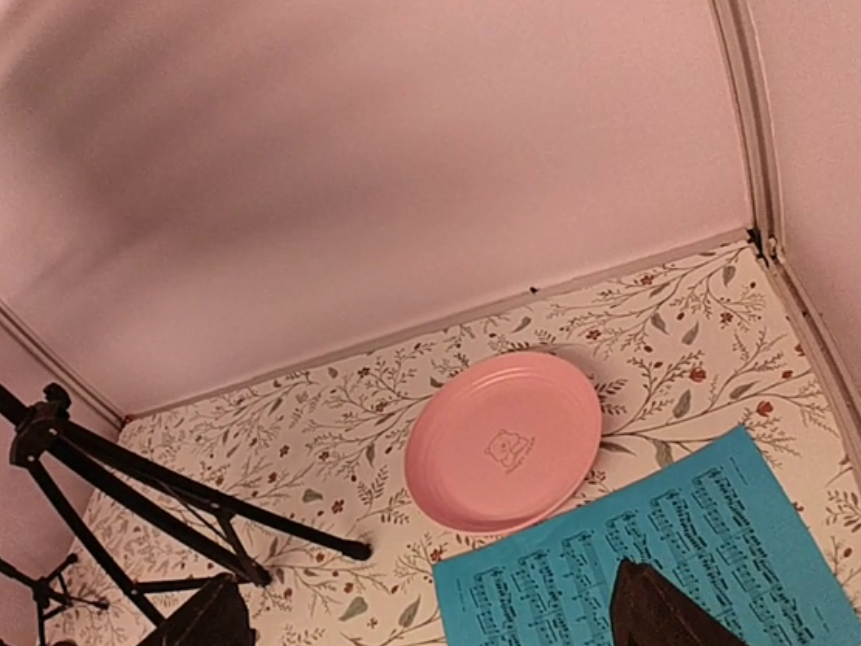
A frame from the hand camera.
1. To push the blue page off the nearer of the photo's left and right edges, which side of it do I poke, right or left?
Left.
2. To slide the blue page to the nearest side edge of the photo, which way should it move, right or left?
Right.
